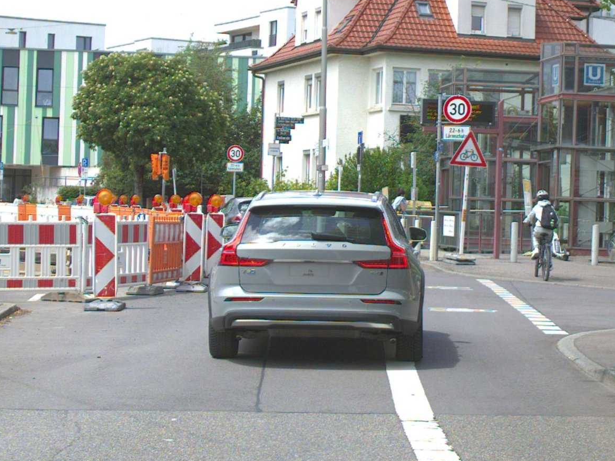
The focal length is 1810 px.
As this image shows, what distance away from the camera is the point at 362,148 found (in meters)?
72.4

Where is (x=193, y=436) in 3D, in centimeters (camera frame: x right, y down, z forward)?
(-70, 125, 1102)

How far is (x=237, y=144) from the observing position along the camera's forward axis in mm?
75693

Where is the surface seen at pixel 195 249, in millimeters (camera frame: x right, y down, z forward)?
(-1669, 280, 26906)

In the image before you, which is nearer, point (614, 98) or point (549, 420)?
point (549, 420)

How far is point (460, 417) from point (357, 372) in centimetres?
290

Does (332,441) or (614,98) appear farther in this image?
(614,98)

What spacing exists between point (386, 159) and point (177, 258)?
35.1 m

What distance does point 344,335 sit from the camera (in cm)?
1461

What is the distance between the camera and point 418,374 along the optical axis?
14888mm

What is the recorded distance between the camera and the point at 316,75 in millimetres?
76987

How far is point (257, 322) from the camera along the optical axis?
1459 cm

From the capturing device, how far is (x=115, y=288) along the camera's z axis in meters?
22.2

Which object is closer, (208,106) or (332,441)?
(332,441)

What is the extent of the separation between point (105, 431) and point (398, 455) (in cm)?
190

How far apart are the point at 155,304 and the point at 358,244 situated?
28.7ft

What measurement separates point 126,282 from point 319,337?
304 inches

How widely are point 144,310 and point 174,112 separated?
51138 mm

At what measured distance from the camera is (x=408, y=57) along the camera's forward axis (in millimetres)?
71041

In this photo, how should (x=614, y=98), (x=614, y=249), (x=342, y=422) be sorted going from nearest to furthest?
(x=342, y=422), (x=614, y=249), (x=614, y=98)

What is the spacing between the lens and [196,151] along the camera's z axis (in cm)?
7338

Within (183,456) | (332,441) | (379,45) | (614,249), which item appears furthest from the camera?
(379,45)

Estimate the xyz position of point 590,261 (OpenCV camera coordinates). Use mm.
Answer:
(6159, 673, 39467)
